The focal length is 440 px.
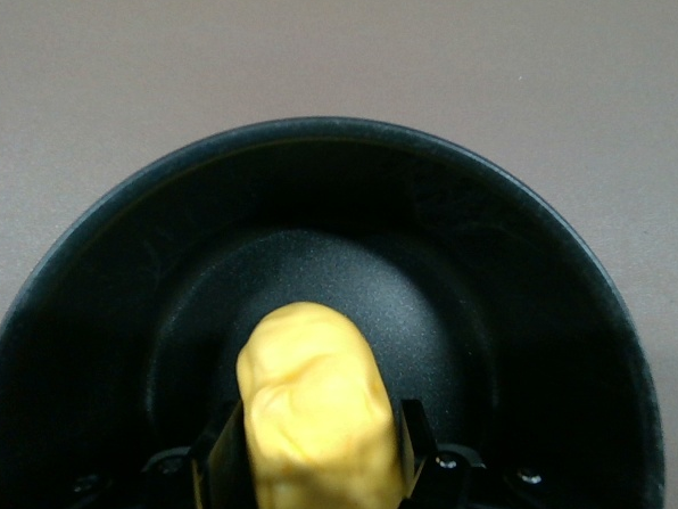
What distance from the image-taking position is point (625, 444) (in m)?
0.12

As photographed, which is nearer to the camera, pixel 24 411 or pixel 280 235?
pixel 24 411

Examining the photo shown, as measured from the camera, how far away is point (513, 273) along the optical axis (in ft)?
0.48

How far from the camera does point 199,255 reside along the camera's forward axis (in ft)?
0.59

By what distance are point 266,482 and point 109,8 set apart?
0.22 meters

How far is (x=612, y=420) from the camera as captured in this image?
0.12 meters

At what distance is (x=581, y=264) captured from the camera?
11.1cm

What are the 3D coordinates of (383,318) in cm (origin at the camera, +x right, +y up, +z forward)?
(1.9, -2.7, 18.8)

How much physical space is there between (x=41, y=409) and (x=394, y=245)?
0.438 ft

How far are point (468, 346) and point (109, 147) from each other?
18.1 cm

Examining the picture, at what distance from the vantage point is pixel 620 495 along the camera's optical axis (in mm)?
115

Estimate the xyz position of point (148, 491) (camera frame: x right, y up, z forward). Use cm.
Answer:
(-4.5, -5.6, 10.4)

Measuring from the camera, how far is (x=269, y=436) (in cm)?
13.2

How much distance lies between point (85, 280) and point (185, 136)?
99 millimetres

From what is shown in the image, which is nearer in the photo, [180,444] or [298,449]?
[298,449]

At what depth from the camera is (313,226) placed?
0.624 feet

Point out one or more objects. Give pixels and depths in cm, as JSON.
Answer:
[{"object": "potato", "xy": [316, 417], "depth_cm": 13.2}]

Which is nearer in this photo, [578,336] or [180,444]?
[578,336]
